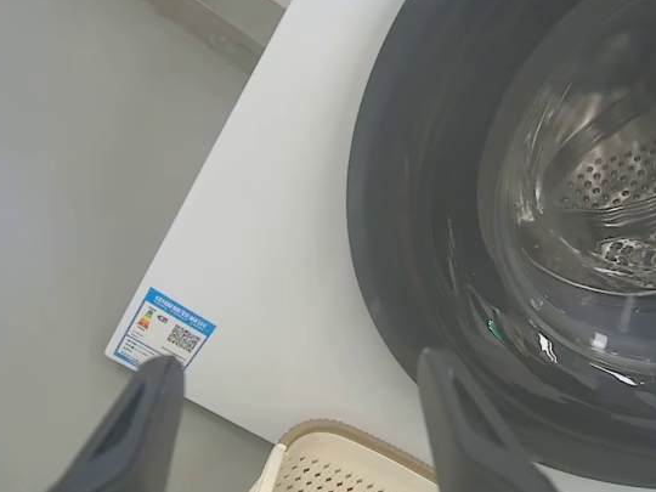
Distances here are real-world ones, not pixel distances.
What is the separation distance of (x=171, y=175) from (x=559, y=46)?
57.1 centimetres

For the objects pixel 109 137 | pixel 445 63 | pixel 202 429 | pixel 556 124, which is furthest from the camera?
pixel 109 137

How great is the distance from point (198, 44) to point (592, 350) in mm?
864

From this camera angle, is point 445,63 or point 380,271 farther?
point 380,271

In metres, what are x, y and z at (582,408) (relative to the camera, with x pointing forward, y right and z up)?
(0.451, 0.192, -0.124)

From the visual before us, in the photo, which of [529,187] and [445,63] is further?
[529,187]

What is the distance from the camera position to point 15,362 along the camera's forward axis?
1.708 ft

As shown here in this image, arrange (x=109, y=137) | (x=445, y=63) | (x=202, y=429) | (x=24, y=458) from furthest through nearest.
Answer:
(x=109, y=137)
(x=202, y=429)
(x=24, y=458)
(x=445, y=63)

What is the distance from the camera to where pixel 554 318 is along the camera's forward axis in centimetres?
47.4

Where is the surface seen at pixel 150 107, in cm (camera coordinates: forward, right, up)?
(86.8, -25.7, 19.9)

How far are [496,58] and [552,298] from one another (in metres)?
0.226

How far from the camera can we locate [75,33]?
2.895 feet

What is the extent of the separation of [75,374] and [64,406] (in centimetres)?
3.4

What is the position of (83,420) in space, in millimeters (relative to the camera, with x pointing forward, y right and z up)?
(519, -215, -155)

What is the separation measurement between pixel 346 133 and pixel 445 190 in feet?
0.242

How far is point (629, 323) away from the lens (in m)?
0.481

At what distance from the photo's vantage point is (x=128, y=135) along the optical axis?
80.0 cm

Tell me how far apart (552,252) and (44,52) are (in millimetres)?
707

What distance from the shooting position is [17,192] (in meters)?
0.636

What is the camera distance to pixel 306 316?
1.599 ft

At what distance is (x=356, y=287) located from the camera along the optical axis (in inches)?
18.22

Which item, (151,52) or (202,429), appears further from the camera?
(151,52)

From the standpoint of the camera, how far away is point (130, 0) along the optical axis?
3.408ft
